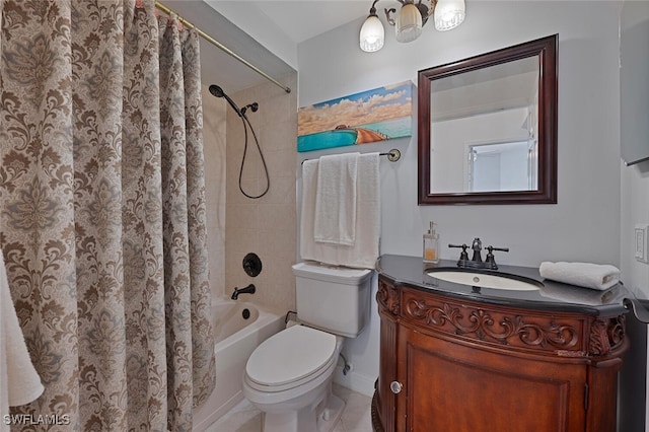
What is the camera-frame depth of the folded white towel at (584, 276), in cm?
91.5
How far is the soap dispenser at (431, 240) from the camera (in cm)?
138.0
